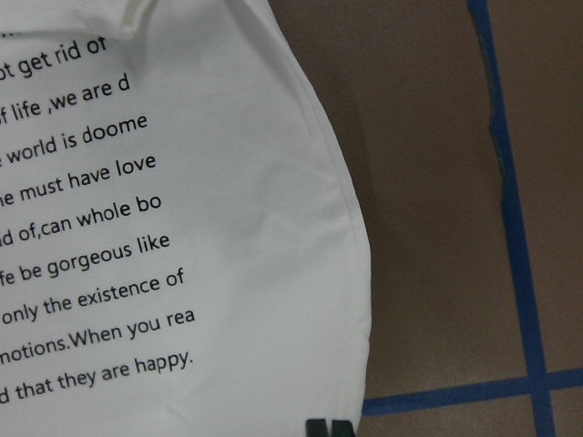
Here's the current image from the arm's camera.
How far away does the spot at (x=179, y=295) sit from the point where this was shot? Give it in centimeters. Round it. 22 centimetres
How much distance separates the camera from the spot at (x=488, y=25)? Give it in centimeters. Round it. 22 centimetres
Distance, the spot at (x=488, y=25) to the spot at (x=250, y=387)? Give it in centimeters. Round it. 23 centimetres
how far away is the spot at (x=238, y=236) from the camera in this shot
Give it in centimeters. Round it. 22 centimetres
How far does the spot at (x=221, y=313) lie from the point of view of this shot? Give it in centimeters. Round it. 22 centimetres
How far off is the spot at (x=376, y=26) from the spot at (x=179, y=295)? Give it in centimeters. Round it. 18 centimetres
